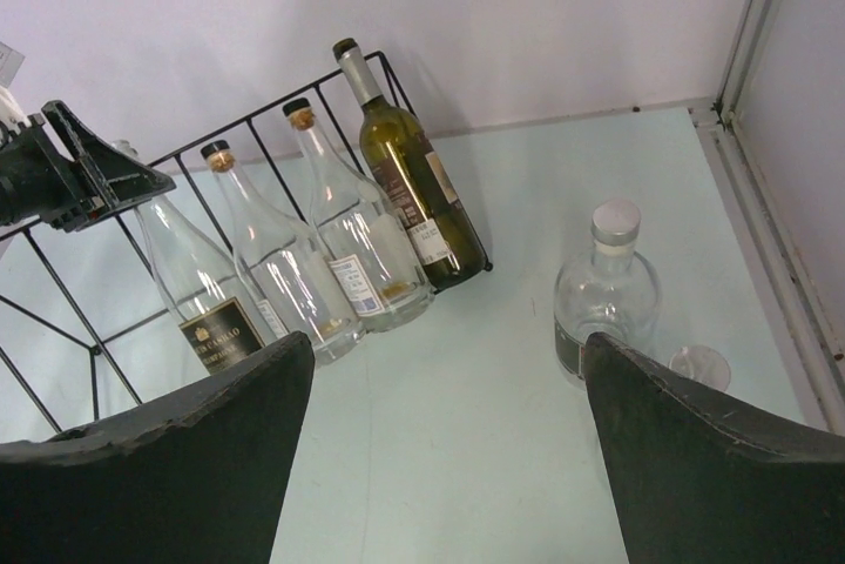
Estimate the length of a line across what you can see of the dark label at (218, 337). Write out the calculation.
Physical span ~ 6.2 cm
Endpoints: (196, 351), (248, 320)
Apparent span = sqrt((248 - 196)**2 + (351 - 320)**2) = 61 px
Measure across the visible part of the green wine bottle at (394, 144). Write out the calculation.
Physical span ~ 29.0 cm
Endpoints: (339, 41), (466, 279)
Apparent span = sqrt((466 - 339)**2 + (279 - 41)**2) = 270 px
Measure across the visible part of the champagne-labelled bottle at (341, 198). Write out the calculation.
Physical span ~ 25.4 cm
Endpoints: (293, 101), (404, 323)
Apparent span = sqrt((404 - 293)**2 + (323 - 101)**2) = 248 px
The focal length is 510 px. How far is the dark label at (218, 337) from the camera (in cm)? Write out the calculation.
Distance = focal length * physical span / apparent span = 510 * 6.2 / 61 = 51.8 cm
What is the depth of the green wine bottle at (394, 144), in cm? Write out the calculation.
Distance = focal length * physical span / apparent span = 510 * 29.0 / 270 = 54.8 cm
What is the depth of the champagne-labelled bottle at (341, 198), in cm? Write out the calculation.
Distance = focal length * physical span / apparent span = 510 * 25.4 / 248 = 52.2 cm
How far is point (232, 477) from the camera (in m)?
0.097
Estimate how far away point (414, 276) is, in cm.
55.6
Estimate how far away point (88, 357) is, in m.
0.672
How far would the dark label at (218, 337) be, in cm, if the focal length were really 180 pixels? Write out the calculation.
Distance = focal length * physical span / apparent span = 180 * 6.2 / 61 = 18.3 cm
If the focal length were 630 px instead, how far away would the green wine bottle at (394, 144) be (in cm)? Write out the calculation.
Distance = focal length * physical span / apparent span = 630 * 29.0 / 270 = 67.7 cm
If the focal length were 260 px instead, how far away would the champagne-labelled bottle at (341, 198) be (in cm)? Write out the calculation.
Distance = focal length * physical span / apparent span = 260 * 25.4 / 248 = 26.6 cm
